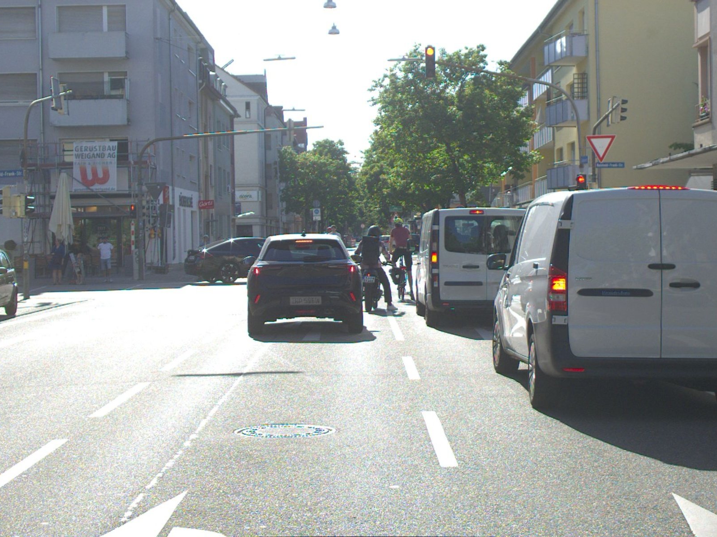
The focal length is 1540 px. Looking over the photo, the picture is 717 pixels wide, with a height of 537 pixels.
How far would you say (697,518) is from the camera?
8.15 m

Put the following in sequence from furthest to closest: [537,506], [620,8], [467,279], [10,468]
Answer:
[620,8] > [467,279] > [10,468] > [537,506]

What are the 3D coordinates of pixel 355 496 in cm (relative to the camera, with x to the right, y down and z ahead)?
(-2, 131, 887)

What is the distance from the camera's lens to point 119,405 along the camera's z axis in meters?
13.7

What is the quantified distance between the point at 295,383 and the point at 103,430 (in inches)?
145

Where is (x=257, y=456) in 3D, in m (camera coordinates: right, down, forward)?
(-0.67, 1.24, 10.20)

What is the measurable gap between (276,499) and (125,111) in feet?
186

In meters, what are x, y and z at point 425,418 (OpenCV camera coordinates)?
(0.54, 1.21, 12.47)

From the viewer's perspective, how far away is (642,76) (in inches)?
2566

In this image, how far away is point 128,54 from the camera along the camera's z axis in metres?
64.1

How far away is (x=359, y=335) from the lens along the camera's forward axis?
22738 mm

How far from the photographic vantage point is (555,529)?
787cm

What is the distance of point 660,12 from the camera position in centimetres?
6510

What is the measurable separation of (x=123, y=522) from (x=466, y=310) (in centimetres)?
1759

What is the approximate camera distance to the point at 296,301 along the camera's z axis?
23.0 metres

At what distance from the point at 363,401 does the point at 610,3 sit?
176 ft

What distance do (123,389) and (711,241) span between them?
6.18m

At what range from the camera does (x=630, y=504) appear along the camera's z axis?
8560 mm

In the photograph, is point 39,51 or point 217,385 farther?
point 39,51

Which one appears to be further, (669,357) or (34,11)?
(34,11)

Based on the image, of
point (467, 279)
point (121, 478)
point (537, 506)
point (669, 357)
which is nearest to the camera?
point (537, 506)

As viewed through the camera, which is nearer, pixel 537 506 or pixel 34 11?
pixel 537 506

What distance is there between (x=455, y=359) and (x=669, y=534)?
1079cm
